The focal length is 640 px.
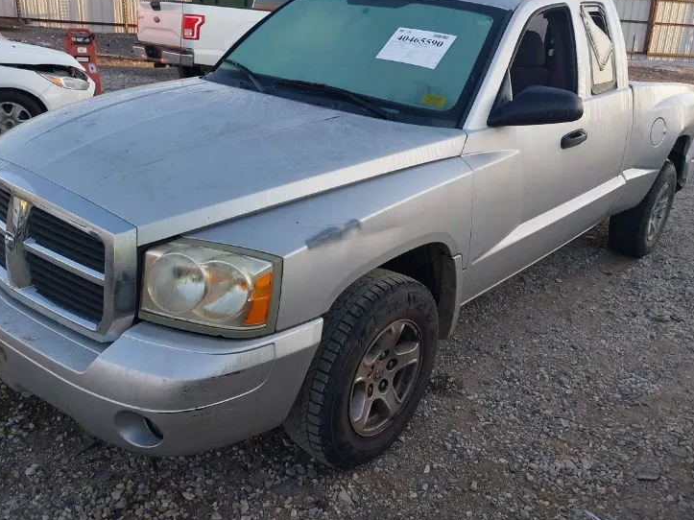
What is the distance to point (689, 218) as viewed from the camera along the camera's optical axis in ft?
20.4

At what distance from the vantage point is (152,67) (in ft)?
48.8

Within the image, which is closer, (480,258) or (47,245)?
(47,245)

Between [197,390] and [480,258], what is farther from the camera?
[480,258]

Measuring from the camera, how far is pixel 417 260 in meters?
2.84

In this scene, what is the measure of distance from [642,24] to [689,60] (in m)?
2.35

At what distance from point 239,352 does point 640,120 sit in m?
3.45

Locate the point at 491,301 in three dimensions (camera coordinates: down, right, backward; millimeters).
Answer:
(271, 942, -4206)

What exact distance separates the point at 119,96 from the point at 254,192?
54.9 inches

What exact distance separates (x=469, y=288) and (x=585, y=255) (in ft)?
8.10

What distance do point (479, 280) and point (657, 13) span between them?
24.0 meters

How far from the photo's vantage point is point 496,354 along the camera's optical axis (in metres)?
3.60

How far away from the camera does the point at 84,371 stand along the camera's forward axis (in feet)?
6.36

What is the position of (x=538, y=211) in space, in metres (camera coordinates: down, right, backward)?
(-0.25, 1.00, -3.38)

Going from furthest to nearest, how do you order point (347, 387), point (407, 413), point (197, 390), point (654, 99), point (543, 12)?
point (654, 99)
point (543, 12)
point (407, 413)
point (347, 387)
point (197, 390)

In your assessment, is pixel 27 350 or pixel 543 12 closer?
pixel 27 350

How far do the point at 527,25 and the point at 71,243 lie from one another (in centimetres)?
236

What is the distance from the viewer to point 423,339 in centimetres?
268

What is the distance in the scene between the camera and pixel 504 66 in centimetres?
294

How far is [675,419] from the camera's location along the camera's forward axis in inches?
124

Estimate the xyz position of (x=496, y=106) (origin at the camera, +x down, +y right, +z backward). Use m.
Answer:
(-0.69, 0.67, -2.88)

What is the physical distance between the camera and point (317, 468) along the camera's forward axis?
2.62 meters

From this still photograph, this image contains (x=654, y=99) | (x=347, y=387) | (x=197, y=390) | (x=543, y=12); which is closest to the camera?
(x=197, y=390)
